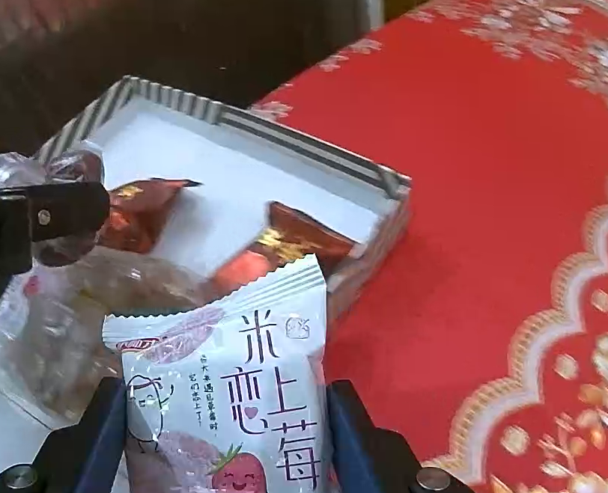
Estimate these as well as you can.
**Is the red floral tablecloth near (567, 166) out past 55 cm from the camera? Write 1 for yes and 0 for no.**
0

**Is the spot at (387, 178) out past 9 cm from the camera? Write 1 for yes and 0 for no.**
1

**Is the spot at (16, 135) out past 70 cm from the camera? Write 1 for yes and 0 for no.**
0

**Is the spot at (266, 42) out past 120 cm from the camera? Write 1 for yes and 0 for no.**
0

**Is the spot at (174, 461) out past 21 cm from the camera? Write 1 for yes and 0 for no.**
0

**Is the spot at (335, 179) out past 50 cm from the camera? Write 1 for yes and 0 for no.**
0

